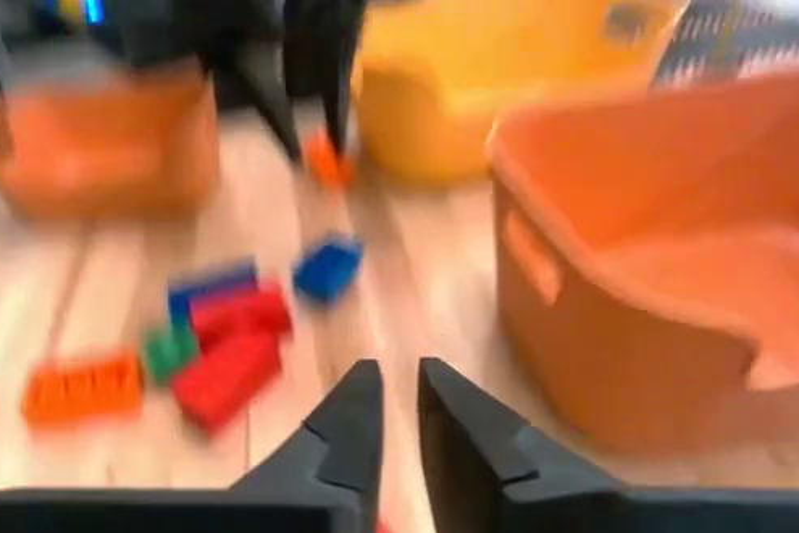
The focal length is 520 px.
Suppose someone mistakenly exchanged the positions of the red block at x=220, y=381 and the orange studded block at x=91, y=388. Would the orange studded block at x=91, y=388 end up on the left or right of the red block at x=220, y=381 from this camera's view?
right

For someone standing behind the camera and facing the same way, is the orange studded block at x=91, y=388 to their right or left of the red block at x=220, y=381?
left

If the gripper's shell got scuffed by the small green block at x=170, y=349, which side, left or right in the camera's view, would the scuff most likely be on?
left

